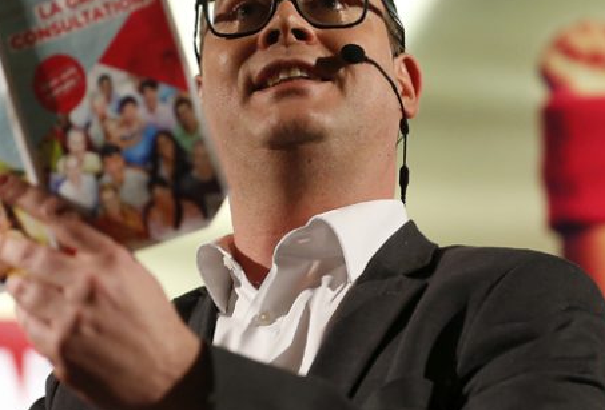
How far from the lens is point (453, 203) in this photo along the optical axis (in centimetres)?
201

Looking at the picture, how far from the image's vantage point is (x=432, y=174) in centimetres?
202

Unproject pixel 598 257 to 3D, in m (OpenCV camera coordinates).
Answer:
(0.48, 0.09, 1.98)

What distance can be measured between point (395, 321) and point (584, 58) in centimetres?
117

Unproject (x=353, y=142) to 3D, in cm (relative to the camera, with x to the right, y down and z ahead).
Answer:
(5, -6, 123)

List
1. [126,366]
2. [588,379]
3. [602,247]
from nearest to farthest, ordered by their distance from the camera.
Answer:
1. [126,366]
2. [588,379]
3. [602,247]

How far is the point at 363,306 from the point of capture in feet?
3.44

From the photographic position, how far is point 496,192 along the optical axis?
2020 mm

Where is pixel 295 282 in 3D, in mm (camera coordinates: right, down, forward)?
(-7, 75, 1153)

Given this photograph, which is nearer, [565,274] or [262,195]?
[565,274]

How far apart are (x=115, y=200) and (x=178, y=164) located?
0.17 ft

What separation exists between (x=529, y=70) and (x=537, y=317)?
1.16 m

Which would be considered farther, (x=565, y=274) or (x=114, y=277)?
(x=565, y=274)

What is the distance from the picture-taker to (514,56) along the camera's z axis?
2.08 metres

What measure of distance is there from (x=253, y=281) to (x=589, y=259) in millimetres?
894

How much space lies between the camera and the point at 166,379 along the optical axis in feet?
2.48

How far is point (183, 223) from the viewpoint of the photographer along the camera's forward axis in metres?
0.83

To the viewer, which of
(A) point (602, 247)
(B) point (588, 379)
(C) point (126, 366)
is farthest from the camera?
(A) point (602, 247)

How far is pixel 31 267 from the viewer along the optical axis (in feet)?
2.57

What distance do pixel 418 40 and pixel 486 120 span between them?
19 cm

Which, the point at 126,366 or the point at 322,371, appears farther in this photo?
the point at 322,371

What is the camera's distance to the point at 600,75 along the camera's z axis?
2.05 meters

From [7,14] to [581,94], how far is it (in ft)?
4.51
